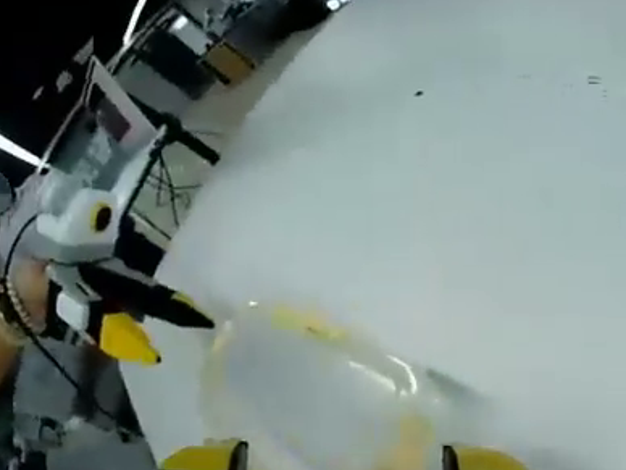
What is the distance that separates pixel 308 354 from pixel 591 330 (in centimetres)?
22.8

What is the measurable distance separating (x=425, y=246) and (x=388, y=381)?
0.11 meters

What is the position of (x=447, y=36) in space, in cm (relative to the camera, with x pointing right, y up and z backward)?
(19.3, 31.2, -42.8)

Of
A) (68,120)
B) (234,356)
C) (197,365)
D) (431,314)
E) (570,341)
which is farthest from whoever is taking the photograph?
(68,120)

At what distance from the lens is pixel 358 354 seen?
0.836 feet

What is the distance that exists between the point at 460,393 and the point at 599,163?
0.21m

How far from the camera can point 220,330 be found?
1.331ft

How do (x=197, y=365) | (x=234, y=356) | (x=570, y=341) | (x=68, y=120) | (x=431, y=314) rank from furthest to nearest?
1. (x=68, y=120)
2. (x=197, y=365)
3. (x=234, y=356)
4. (x=431, y=314)
5. (x=570, y=341)

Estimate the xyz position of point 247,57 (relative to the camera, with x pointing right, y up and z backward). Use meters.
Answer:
(-1.017, 2.764, -4.693)

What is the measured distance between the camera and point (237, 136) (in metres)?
0.76

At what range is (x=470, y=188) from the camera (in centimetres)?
26.6

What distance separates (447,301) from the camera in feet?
0.75

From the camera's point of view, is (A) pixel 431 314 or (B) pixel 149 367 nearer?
(A) pixel 431 314

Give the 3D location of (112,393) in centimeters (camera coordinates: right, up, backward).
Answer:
(-103.7, -74.1, -137.1)

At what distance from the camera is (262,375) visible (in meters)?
0.32

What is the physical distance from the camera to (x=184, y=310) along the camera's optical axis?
0.952 feet

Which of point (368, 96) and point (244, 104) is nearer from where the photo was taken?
point (368, 96)

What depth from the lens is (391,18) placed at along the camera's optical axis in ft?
1.99

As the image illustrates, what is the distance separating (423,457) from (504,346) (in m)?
0.09

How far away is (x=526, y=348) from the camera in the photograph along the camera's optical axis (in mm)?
172

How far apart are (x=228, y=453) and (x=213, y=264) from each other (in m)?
0.44

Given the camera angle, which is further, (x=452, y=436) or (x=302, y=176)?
(x=302, y=176)

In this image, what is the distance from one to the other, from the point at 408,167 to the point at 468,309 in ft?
0.55
